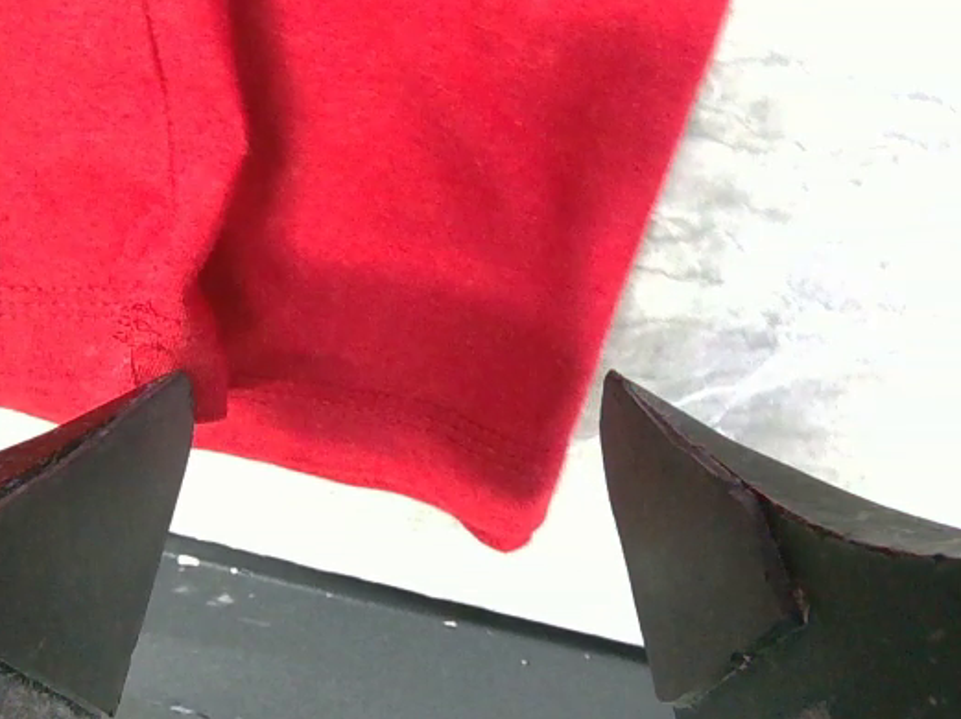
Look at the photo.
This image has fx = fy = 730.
Q: lateral offset of the cloth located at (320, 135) from the end effector's fingertips.
Left 16mm.
Teleop check — nudging the hand 100mm forward, would it still be short of the cloth?
A. No
B. Yes
A.
